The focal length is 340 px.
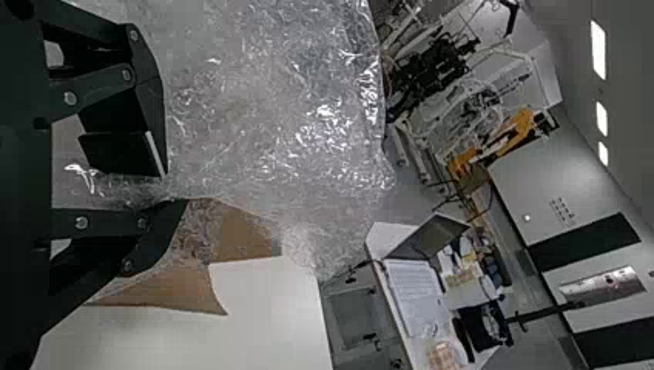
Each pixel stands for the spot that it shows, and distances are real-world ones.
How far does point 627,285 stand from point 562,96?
446.7 cm

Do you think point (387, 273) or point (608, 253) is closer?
point (387, 273)

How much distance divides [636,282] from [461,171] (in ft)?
16.50

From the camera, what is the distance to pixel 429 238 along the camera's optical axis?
1.14 m

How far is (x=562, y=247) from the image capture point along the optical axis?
27.024ft

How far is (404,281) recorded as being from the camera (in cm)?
110.5

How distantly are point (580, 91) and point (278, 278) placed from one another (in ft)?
25.02

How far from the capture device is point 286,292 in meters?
0.55

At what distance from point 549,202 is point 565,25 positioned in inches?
198.93

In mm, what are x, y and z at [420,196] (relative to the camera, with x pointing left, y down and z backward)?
(-1076, 160, -4097)

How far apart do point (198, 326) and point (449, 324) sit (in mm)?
1058

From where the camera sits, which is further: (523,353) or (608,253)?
(608,253)

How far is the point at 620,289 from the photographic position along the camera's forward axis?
7440 mm

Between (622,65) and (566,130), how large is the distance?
5008 mm

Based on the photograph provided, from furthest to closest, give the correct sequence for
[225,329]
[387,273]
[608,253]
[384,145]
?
1. [608,253]
2. [384,145]
3. [387,273]
4. [225,329]

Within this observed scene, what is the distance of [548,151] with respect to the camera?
8773mm

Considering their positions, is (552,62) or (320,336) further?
(552,62)

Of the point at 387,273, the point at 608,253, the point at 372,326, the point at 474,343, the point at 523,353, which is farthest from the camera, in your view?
the point at 608,253

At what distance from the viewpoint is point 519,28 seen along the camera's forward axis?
5689 millimetres

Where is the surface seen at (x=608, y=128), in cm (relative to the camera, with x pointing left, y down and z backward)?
(-504.9, -100.3, -606.9)

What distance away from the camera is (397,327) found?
0.97m

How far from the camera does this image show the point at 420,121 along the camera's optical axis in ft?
16.75

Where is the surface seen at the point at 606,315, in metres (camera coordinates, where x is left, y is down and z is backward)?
(-6.164, 2.963, -7.458)
